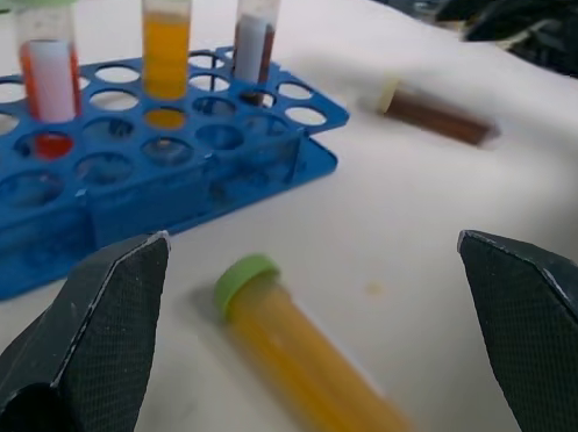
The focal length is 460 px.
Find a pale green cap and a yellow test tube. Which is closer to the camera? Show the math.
Pale green cap: pixel (252, 266), depth: about 20.7 cm
Yellow test tube: pixel (358, 426), depth: about 16.7 cm
Comparison: 16.7 < 20.7
Closer: yellow test tube
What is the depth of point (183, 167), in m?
0.23
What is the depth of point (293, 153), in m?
0.30
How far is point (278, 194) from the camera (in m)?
0.30
